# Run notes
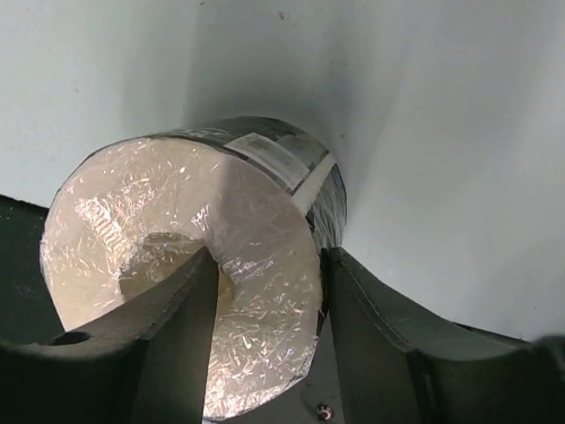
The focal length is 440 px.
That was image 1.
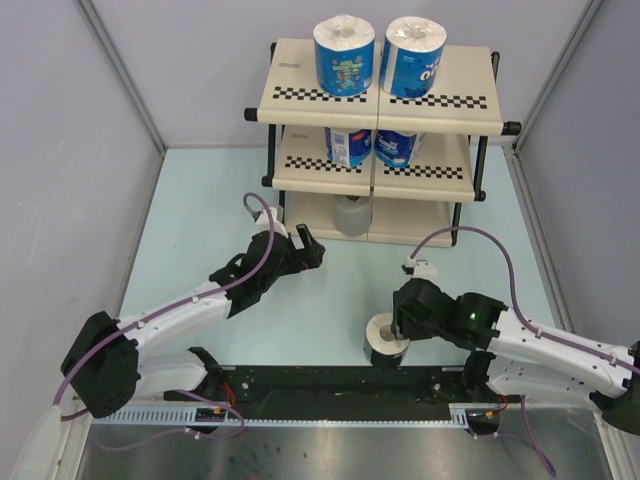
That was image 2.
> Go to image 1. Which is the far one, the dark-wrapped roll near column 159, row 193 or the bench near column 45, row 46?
the bench
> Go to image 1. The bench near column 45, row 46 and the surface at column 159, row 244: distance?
about 6.9 in
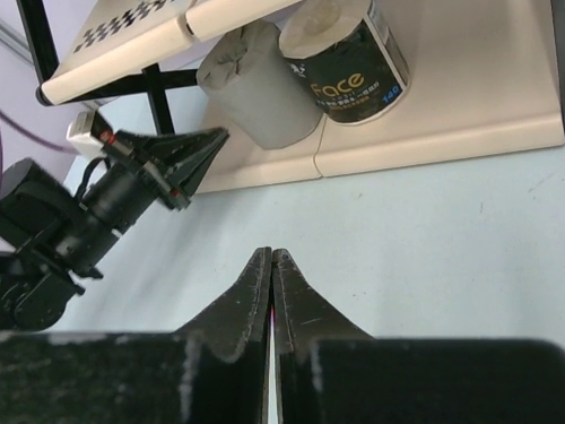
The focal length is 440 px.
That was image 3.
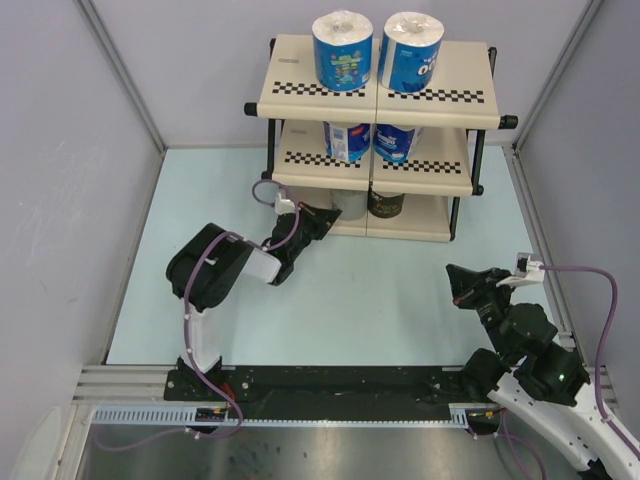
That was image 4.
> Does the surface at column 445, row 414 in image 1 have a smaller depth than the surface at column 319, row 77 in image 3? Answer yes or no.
yes
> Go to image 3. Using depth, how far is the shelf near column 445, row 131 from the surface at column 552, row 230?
about 4.9 in
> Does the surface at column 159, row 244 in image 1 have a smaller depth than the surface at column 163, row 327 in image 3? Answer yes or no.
yes
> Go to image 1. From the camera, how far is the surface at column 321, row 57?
about 8.4 in
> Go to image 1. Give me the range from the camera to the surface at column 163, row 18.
about 8.7 in
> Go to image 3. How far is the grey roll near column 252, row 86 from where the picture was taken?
about 17.4 in
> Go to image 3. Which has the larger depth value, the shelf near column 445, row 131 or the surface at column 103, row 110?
the surface at column 103, row 110
